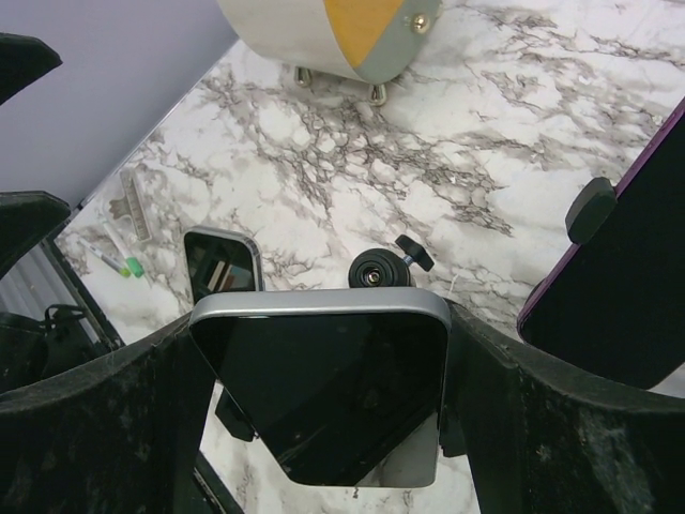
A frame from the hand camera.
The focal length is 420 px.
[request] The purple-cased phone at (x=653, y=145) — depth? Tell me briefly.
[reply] The depth is 154mm.
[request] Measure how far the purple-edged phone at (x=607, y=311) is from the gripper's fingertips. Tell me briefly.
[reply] 130mm from the fingertips.
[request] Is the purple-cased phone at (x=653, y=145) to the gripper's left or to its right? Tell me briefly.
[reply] It's right for the purple-cased phone at (x=653, y=145).
